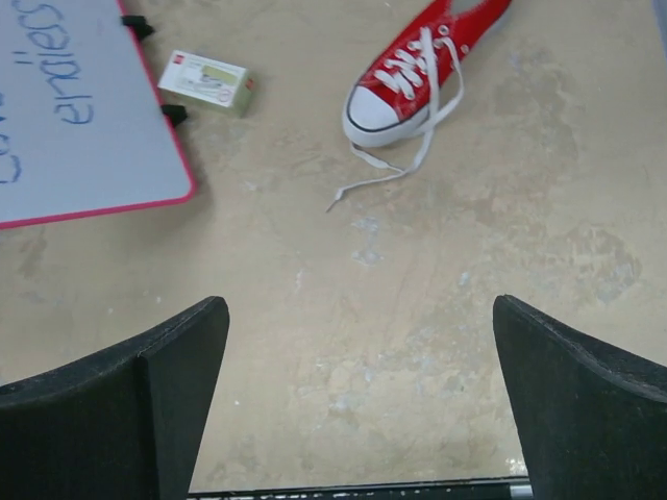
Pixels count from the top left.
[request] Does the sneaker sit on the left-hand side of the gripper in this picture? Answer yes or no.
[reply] no
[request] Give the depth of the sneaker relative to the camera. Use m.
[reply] roughly 0.491 m
